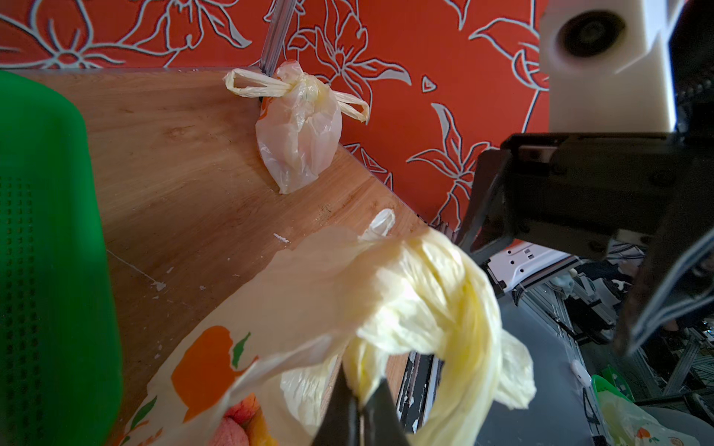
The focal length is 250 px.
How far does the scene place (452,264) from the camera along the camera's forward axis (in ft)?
0.289

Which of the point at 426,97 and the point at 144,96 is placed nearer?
the point at 144,96

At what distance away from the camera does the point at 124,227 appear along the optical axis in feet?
1.037

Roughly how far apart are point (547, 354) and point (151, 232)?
3.003 feet

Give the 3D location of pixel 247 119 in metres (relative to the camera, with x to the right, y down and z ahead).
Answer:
(-0.261, -0.208, 0.575)

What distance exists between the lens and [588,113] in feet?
0.446

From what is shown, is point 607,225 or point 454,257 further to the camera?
point 607,225

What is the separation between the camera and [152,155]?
1.290 feet

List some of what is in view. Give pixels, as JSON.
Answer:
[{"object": "peach", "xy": [235, 426]}]

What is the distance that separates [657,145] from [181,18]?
2.406 feet

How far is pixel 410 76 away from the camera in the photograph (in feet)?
2.169

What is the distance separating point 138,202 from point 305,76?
318mm

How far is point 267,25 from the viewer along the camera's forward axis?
0.704 m

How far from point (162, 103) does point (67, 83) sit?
4.57 inches

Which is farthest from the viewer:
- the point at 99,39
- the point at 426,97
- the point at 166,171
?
the point at 426,97

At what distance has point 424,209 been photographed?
809mm

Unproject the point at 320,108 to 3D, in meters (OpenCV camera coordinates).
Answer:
(-0.074, -0.182, 0.453)

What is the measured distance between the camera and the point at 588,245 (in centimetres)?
16.1
